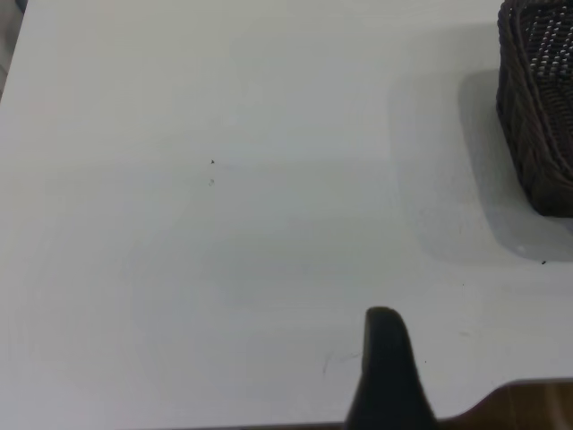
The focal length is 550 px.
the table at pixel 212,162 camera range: 0.504 metres
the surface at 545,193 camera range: 0.419 metres
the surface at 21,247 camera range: 0.472 metres
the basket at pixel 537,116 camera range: 0.398 metres
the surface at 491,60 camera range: 0.543 metres
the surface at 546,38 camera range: 0.486 metres
